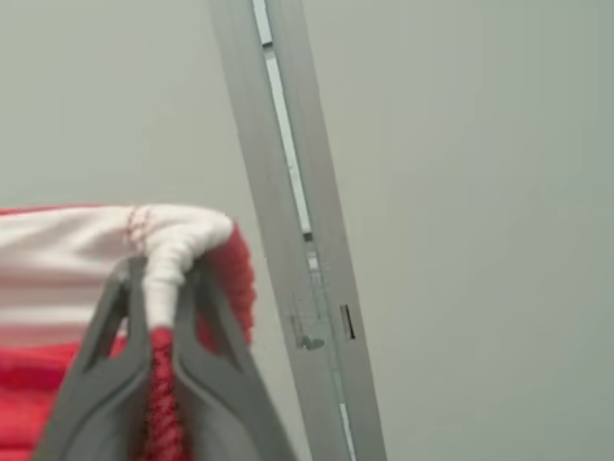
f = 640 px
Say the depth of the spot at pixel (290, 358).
Approximately 65.5 centimetres.

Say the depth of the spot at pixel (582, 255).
Approximately 57.9 centimetres.

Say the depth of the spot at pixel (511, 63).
Approximately 54.7 centimetres.

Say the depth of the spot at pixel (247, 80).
Approximately 57.9 centimetres.

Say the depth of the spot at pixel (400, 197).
Approximately 58.9 centimetres.

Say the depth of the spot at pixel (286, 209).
Approximately 60.6 centimetres.

